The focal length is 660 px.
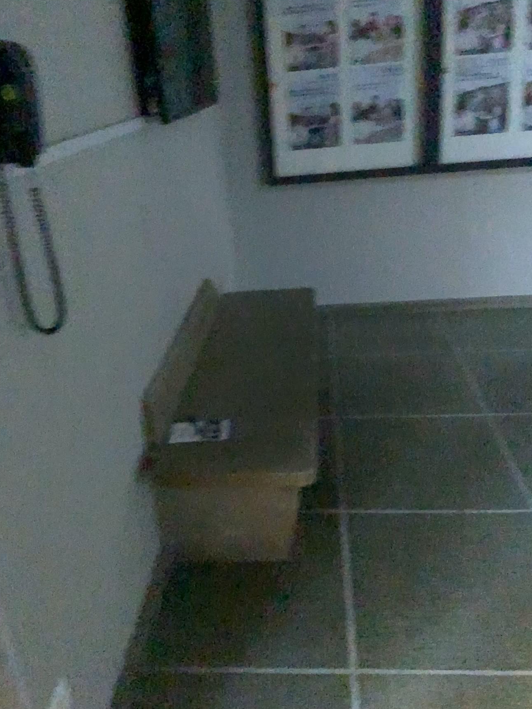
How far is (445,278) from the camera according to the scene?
4.20m

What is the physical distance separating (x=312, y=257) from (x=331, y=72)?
3.63ft

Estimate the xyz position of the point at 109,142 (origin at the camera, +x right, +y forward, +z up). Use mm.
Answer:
(-431, 1789, 581)

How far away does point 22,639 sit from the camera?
128cm

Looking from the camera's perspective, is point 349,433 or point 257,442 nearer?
point 257,442

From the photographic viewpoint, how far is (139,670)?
1.88 meters

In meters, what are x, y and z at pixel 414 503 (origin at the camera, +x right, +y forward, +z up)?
(0.55, 2.48, -0.55)

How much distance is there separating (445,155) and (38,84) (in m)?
3.02

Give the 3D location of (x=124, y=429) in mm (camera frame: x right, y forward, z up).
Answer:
(-401, 1871, -213)

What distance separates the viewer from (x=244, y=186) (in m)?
4.04

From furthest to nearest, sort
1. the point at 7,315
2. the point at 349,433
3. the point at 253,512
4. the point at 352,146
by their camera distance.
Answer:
the point at 352,146 > the point at 349,433 > the point at 253,512 > the point at 7,315

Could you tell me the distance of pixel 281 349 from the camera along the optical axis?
273 cm

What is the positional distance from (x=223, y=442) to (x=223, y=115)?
244 centimetres

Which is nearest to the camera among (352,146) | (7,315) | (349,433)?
(7,315)

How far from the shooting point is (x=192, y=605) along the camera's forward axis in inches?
82.7

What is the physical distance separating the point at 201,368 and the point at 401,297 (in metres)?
2.08

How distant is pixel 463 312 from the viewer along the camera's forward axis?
417 cm

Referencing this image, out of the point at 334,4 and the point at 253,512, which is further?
the point at 334,4

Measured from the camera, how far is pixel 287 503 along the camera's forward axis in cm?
226

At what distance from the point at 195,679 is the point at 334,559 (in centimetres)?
62

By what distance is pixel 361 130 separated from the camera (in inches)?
152

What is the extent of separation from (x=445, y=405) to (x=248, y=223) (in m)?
1.76

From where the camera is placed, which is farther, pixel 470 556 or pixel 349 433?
pixel 349 433
